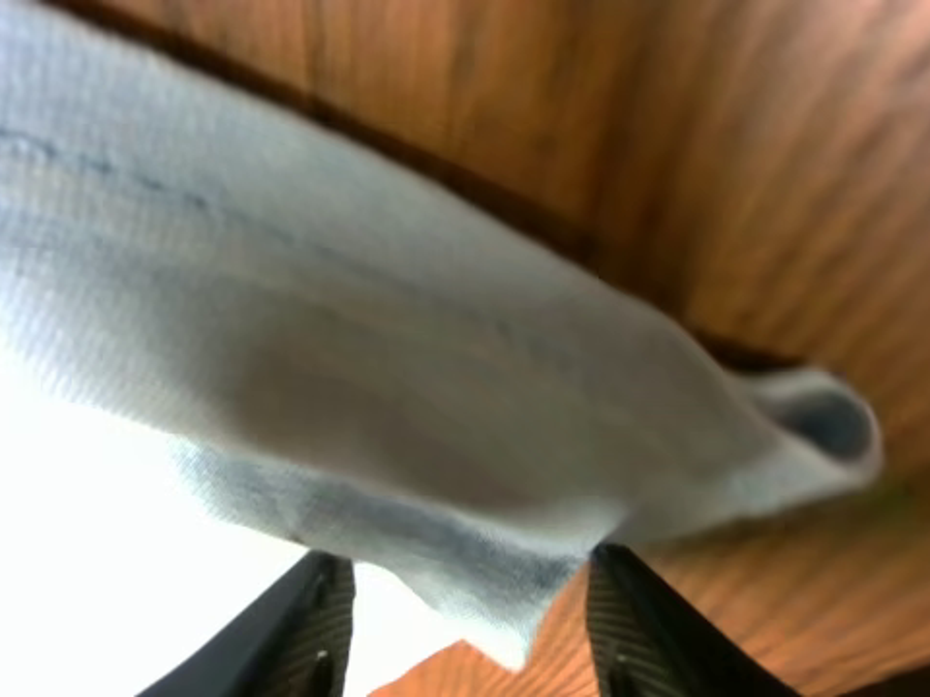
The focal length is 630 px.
Query: Estimate the gripper-frame move that brings the fingertips to the blue hem at (436, 426).
(a) left: 3 millimetres / up: 34 millimetres / back: 13 millimetres
(b) left: 3 millimetres / down: 34 millimetres / back: 13 millimetres
Result: a
